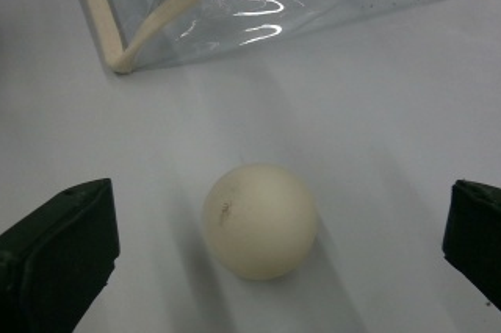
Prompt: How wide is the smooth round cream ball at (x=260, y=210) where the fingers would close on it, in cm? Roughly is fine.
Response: Something like 4 cm.

